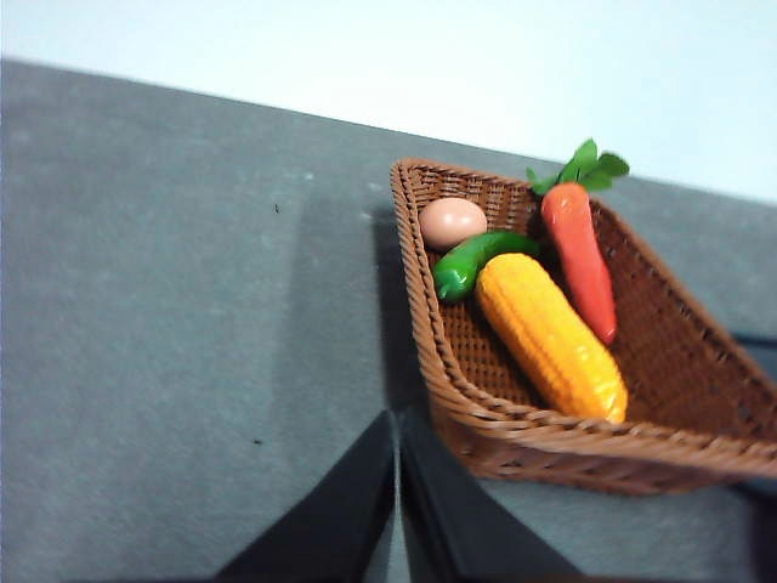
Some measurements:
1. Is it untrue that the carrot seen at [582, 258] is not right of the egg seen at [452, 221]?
yes
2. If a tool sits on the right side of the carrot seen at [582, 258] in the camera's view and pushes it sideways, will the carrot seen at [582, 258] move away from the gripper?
no
